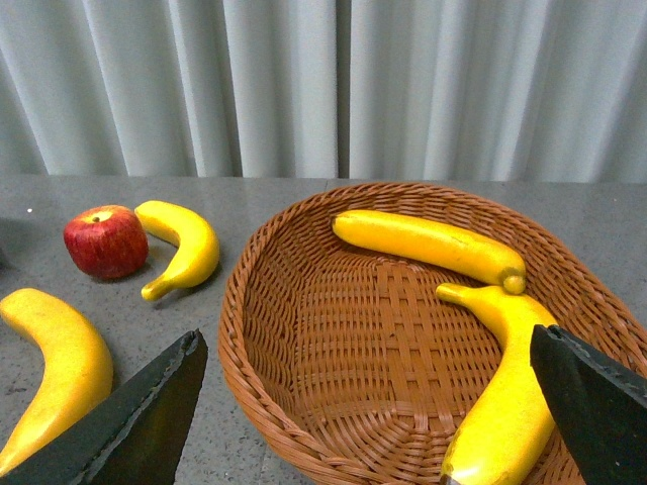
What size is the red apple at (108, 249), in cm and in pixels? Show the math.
Physical span: about 6.8 cm
Edges: (95, 209), (118, 277)
Span in the image = sqrt((118 - 95)^2 + (277 - 209)^2) = 72 px
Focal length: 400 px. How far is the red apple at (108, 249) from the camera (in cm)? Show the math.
Depth = focal length * physical span / span in the image = 400 * 6.8 / 72 = 37.8 cm
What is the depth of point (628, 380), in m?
0.077
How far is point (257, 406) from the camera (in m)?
0.183
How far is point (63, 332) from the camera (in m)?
0.279
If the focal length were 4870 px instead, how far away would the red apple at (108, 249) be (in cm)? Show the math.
Depth = focal length * physical span / span in the image = 4870 * 6.8 / 72 = 459.9 cm
